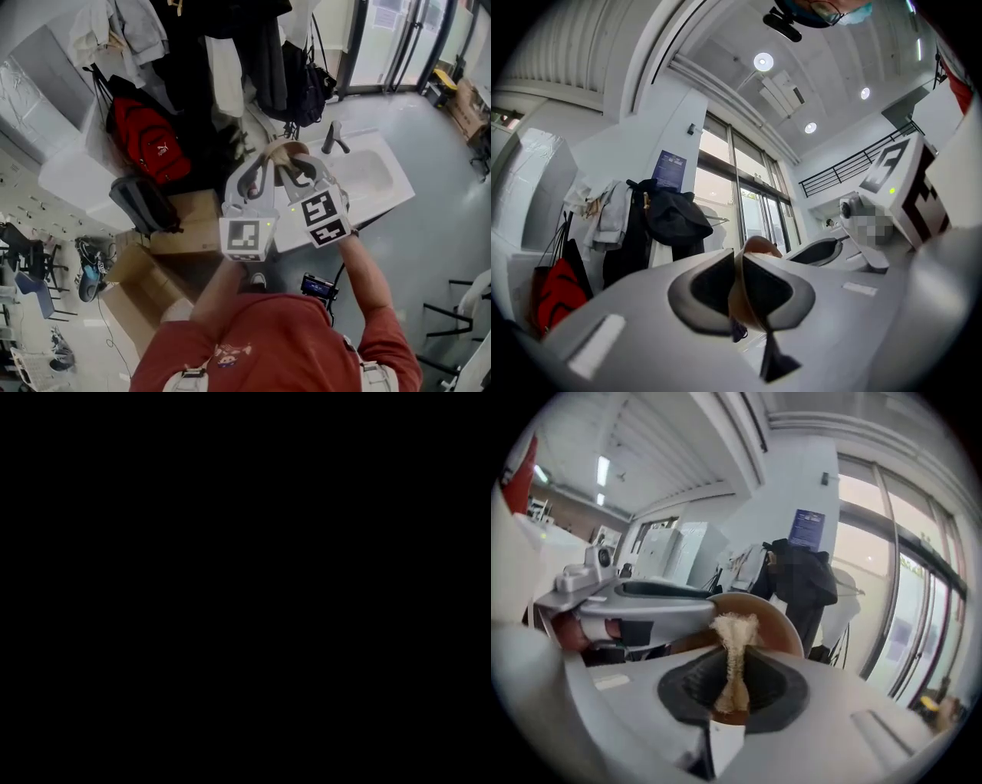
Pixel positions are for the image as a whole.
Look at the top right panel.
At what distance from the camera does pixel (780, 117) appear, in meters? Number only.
3.91

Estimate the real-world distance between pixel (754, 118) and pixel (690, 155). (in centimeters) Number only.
310

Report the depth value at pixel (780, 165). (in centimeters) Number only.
490

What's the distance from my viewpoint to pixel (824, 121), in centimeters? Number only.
407

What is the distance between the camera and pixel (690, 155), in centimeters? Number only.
136

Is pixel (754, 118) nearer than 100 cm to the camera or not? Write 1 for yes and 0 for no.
0

